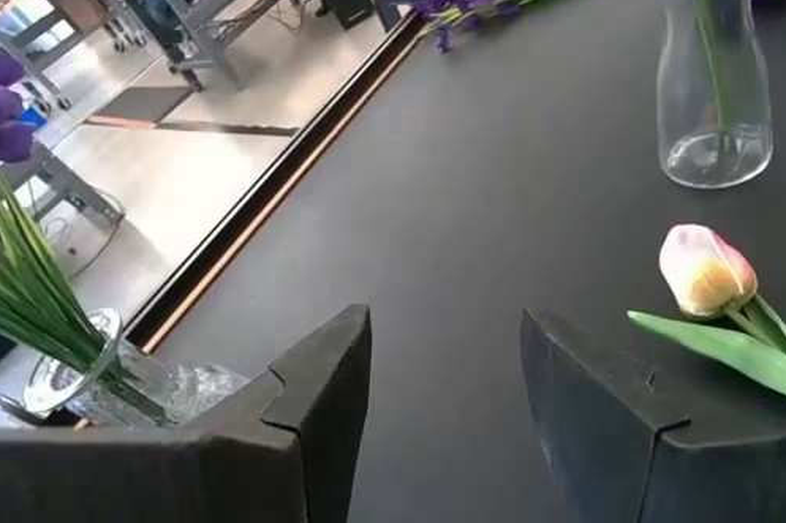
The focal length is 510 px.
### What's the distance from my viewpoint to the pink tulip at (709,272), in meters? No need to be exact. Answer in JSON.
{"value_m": 0.23}

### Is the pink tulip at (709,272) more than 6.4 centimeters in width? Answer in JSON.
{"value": false}

